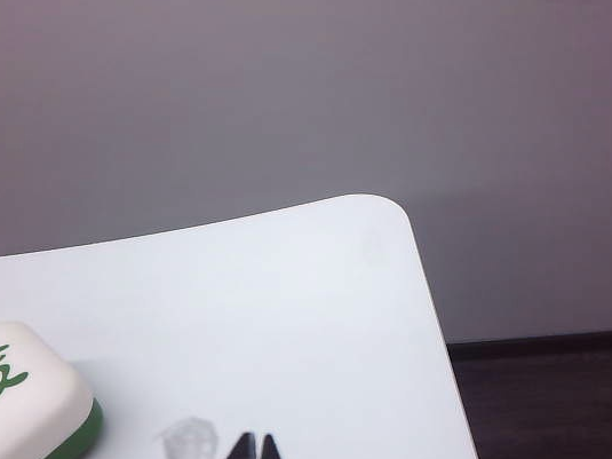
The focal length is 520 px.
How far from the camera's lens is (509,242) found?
87.4 cm

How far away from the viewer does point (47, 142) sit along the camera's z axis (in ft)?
2.562

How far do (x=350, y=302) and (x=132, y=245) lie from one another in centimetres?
22.2

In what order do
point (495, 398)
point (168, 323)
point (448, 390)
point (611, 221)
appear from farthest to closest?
point (495, 398), point (611, 221), point (168, 323), point (448, 390)

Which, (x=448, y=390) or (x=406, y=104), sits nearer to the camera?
(x=448, y=390)

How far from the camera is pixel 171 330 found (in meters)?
0.393

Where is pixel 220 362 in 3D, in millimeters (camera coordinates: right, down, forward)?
(-60, 93, 362)

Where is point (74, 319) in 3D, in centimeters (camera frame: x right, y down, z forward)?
(-18.5, 7.3, 41.7)

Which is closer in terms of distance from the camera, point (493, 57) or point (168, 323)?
point (168, 323)

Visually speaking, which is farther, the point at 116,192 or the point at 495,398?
the point at 495,398

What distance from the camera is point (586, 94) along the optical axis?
27.27 inches

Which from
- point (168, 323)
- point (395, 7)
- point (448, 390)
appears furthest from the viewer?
point (395, 7)

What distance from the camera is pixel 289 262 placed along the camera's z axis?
435 millimetres

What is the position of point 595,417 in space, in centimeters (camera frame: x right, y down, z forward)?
(57.3, 37.2, 102.7)

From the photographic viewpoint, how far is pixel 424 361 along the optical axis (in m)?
0.339

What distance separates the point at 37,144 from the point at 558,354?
1091 millimetres

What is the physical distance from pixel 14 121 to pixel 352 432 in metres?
0.693

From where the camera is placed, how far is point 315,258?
17.12 inches

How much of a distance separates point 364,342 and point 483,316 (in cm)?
73.3

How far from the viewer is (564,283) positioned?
3.079 feet

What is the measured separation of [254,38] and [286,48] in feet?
0.139

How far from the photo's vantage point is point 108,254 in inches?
18.91

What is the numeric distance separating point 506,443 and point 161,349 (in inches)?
34.34
